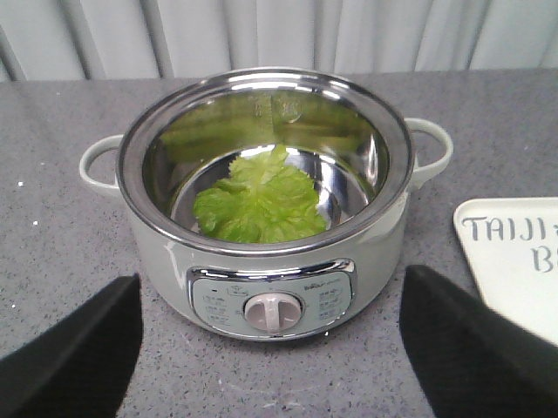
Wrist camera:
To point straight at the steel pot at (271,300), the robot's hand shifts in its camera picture down.
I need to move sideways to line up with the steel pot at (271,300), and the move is 5mm to the right.
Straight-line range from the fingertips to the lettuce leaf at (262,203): 272mm.
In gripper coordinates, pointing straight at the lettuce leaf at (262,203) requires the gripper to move down.
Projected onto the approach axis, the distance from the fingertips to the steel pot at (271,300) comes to 135mm.
